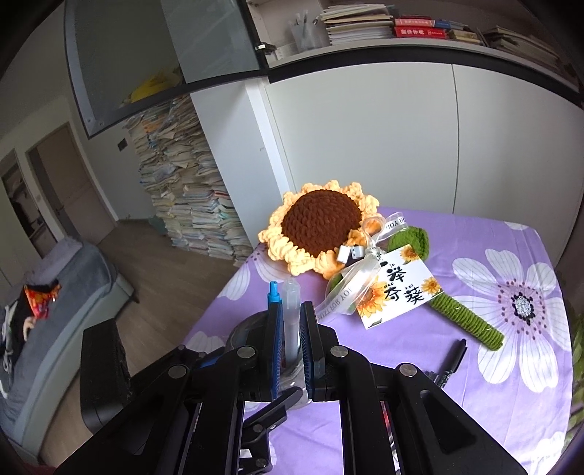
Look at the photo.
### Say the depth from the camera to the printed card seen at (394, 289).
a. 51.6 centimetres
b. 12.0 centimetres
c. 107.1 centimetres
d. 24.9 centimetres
d. 24.9 centimetres

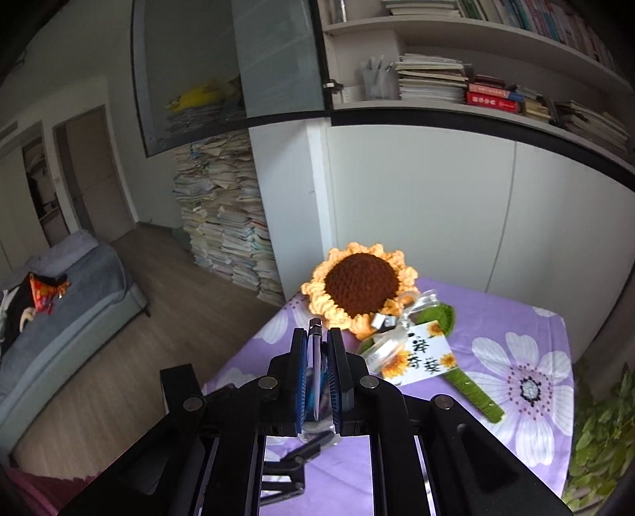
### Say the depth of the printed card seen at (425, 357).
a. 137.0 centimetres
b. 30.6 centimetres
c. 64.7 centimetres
b. 30.6 centimetres

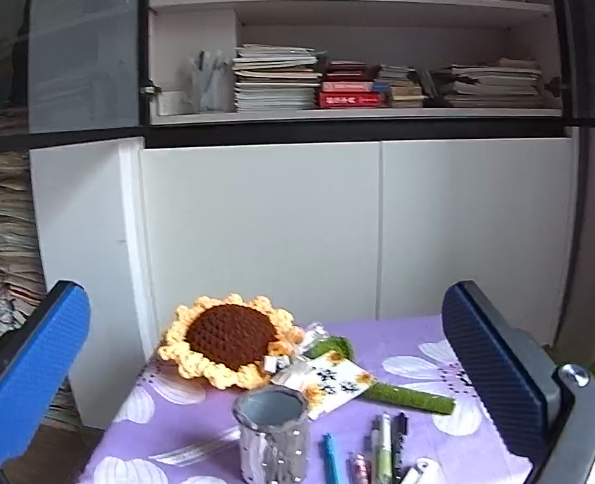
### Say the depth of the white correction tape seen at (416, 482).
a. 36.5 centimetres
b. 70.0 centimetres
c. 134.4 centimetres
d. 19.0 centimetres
a. 36.5 centimetres

